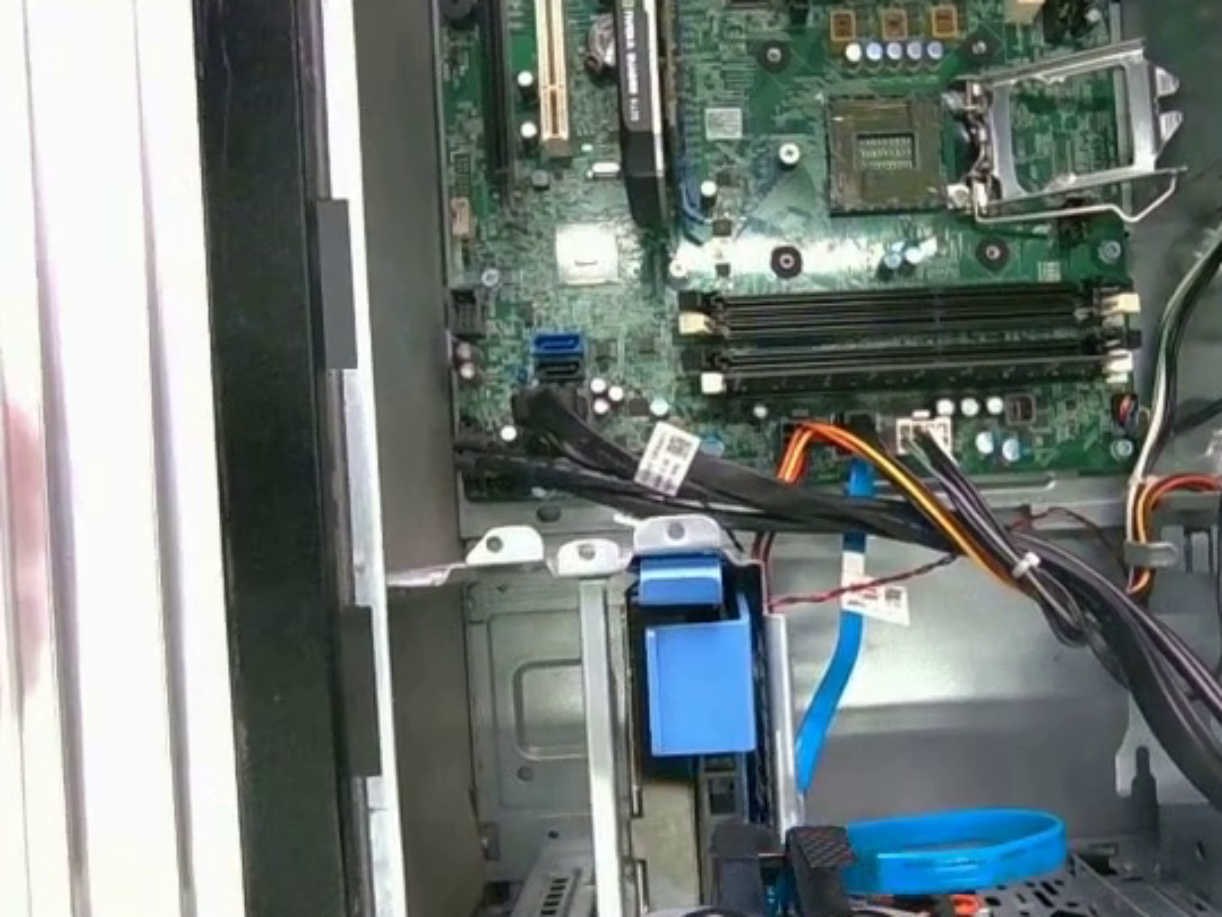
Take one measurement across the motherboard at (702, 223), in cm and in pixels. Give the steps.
True size ≈ 24.2 cm
Edges: (446, 223), (1121, 223)
Size in the image = 1121 − 446 = 675 px
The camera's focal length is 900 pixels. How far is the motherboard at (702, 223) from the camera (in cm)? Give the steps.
Distance = focal length × true size / size in the image = 900 × 24.2 / 675 = 32.3 cm
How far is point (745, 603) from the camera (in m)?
0.191
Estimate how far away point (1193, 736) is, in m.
0.220
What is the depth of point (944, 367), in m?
0.290
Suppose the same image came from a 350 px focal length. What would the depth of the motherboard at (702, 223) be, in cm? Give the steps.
Distance = focal length × true size / size in the image = 350 × 24.2 / 675 = 12.5 cm
